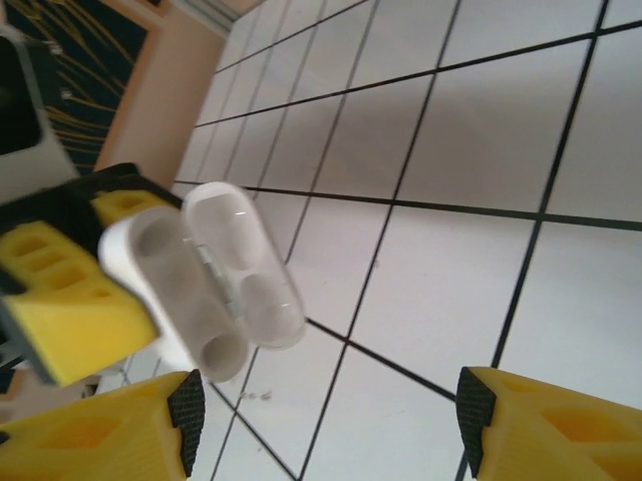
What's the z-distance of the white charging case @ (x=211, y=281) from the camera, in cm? 12.6 cm.
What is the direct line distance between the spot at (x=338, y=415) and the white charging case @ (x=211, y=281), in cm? 16.9 cm.
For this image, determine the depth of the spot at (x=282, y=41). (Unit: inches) 20.0 in.
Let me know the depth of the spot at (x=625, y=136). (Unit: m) 0.178 m.
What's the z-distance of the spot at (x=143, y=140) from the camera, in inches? 27.5 in.
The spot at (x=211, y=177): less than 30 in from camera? Yes.
